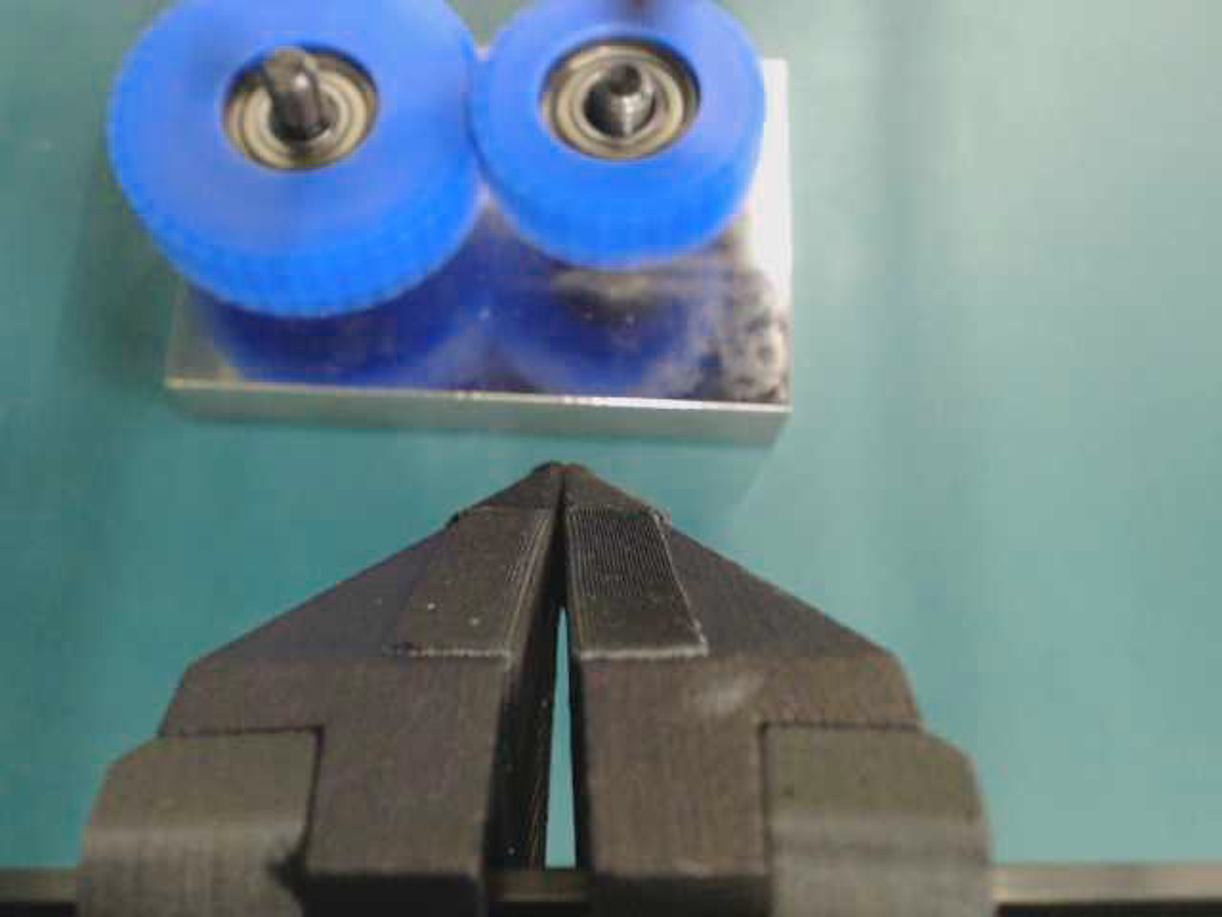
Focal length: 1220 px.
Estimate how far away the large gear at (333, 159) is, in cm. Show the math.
True size ≈ 7.6 cm
Edge pixels: (111, 159), (476, 159)
Size in the image = 476 − 111 = 365 px
Distance from the camera = focal length × true size / size in the image = 1220 × 7.6 / 365 = 25.4 cm
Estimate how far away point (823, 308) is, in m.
0.314
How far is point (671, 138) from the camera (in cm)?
24.9
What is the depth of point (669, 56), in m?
0.253
